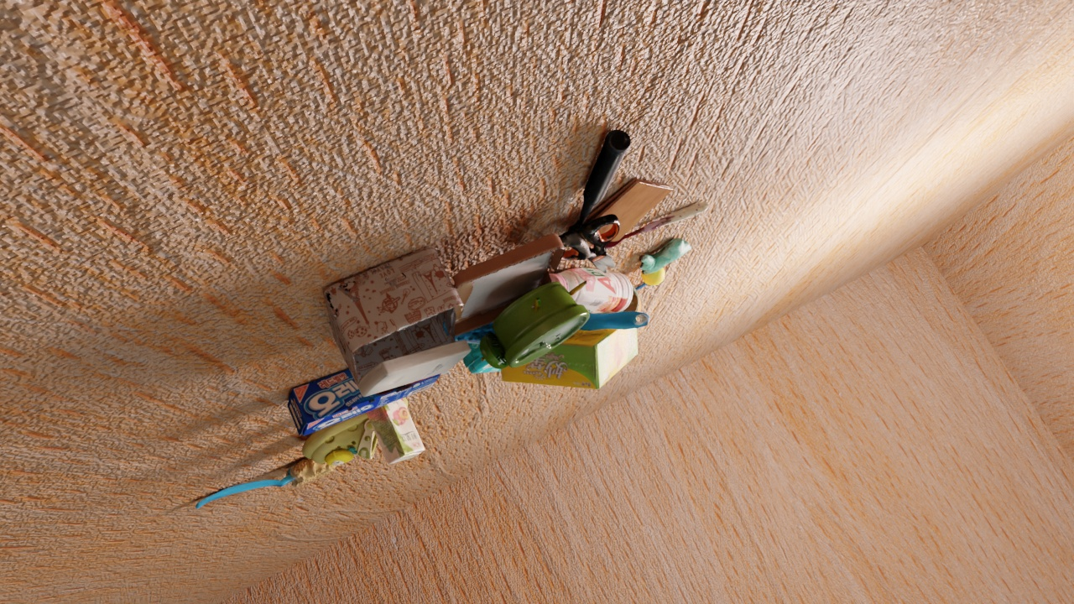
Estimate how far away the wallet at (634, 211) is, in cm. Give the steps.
Edges: (611, 239), (666, 185)
Actual span across the line of sight ≈ 9.8 cm
Span in the image = √((666 - 611)² + (239 - 185)²) = 77 px
Focal length ≈ 770 px
Distance from the camera = focal length · actual span / span in the image = 770 · 9.8 / 77 = 98.0 cm
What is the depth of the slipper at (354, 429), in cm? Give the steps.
Edges: (305, 458), (410, 418)
Actual span across the line of sight ≈ 18.9 cm
Span in the image = √((410 - 305)² + (458 - 418)²) = 112 px
Distance from the camera = focal length · actual span / span in the image = 770 · 18.9 / 112 = 129.9 cm
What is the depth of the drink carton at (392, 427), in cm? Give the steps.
Edges: (387, 404), (408, 459)
Actual span across the line of sight ≈ 9.3 cm
Span in the image = √((408 - 387)² + (459 - 404)²) = 59 px
Distance from the camera = focal length · actual span / span in the image = 770 · 9.3 / 59 = 121.4 cm
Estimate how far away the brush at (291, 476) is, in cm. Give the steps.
Edges: (195, 506), (338, 465)
Actual span across the line of sight ≈ 26.6 cm
Span in the image = √((338 - 195)² + (506 - 465)²) = 149 px
Distance from the camera = focal length · actual span / span in the image = 770 · 26.6 / 149 = 137.5 cm
